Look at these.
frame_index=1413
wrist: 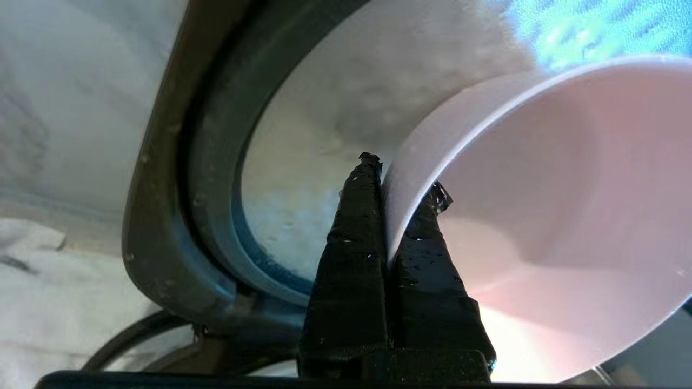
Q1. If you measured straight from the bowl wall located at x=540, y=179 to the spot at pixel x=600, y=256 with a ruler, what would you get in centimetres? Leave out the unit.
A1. 4.5

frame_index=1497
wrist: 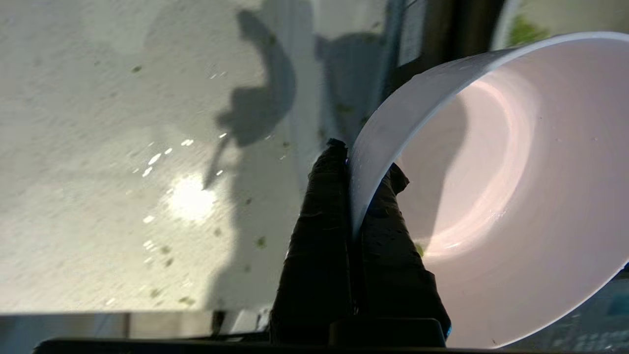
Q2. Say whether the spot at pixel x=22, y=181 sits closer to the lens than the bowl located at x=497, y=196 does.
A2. nope

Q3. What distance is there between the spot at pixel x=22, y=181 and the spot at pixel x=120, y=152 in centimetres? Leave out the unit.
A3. 8.3

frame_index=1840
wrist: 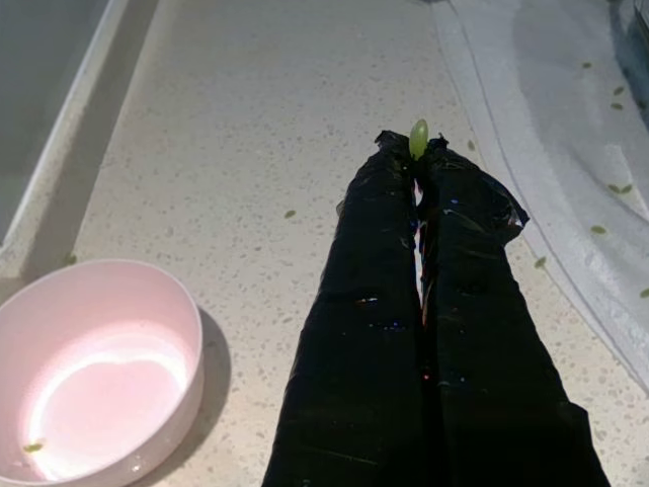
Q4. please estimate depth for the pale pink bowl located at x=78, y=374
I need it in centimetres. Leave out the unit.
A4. 35.8

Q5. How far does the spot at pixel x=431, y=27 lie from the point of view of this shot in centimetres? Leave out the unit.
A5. 52.0

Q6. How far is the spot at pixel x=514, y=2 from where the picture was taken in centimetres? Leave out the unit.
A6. 52.0

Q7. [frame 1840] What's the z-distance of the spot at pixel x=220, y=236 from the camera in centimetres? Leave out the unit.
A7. 40.9

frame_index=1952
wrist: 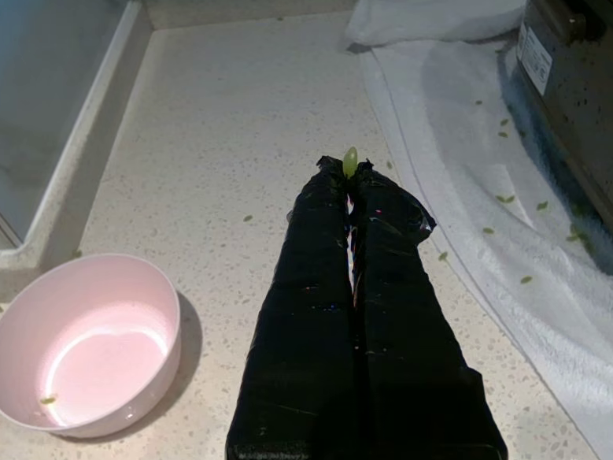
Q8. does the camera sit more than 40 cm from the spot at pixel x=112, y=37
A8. yep

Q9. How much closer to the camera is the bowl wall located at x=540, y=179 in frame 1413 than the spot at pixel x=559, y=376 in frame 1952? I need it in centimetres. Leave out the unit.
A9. 14.0

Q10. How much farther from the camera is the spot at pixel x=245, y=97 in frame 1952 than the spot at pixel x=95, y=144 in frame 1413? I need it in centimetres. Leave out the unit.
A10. 22.4

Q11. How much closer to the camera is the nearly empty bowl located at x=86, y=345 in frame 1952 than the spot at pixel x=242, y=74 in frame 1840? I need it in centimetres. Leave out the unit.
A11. 16.4

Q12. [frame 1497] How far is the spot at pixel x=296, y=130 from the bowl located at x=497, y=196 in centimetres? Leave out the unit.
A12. 22.5

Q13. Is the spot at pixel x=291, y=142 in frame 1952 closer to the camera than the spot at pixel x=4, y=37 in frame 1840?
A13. nope

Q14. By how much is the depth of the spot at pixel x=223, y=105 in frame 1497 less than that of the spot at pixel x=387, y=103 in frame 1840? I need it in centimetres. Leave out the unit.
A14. 13.9

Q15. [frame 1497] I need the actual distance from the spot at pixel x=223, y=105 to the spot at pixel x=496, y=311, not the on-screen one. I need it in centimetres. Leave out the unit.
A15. 29.2

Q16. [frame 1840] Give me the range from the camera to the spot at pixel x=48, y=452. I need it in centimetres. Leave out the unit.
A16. 33.3

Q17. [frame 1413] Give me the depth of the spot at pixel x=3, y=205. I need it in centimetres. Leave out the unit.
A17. 30.2

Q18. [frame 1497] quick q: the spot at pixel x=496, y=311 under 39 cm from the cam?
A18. yep

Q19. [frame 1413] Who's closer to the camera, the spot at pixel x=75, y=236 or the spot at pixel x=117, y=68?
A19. spot at pixel x=117, y=68

